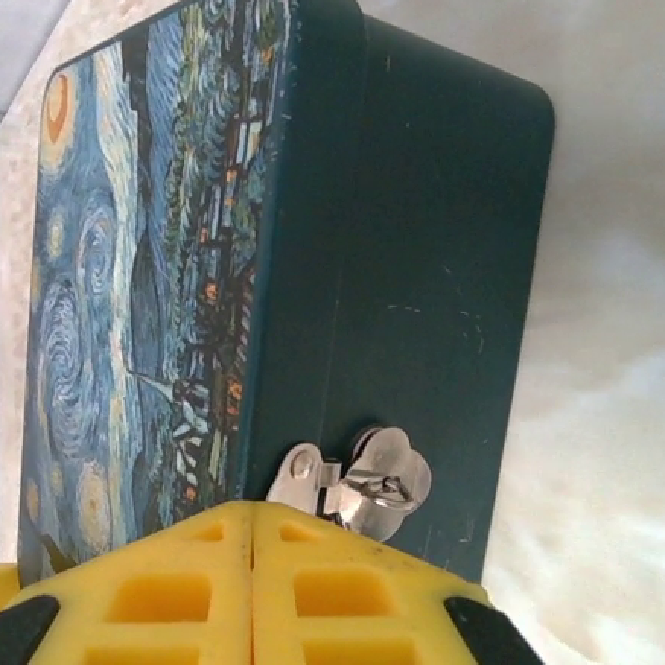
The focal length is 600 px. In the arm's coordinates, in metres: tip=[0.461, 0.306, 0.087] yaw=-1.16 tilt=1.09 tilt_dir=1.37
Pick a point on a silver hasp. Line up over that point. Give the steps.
Silver hasp: at (361, 483)
Where the gripper would land: (384, 507)
Gap right in the image ≈ -0.002 m
Gap up in the image ≈ 0.004 m
Image right, in the arm's axes = (cos(yaw), sin(yaw)) = (cos(-1.16), sin(-1.16)) = (0.399, -0.917)
Image up, in the arm's axes = (-sin(yaw), cos(yaw)) = (0.917, 0.399)
Move = gap right × image right + gap up × image up = -0.002 × (0.399, -0.917) + 0.004 × (0.917, 0.399) = (0.003, 0.003) m
Goal = tip + move = (0.461, 0.306) + (0.003, 0.003) = (0.464, 0.309) m
Length of the move = √(0.003² + 0.003²) = 0.004 m
Lined up to begin with (within 0.02 m)? 0.004 < 0.02, so yes
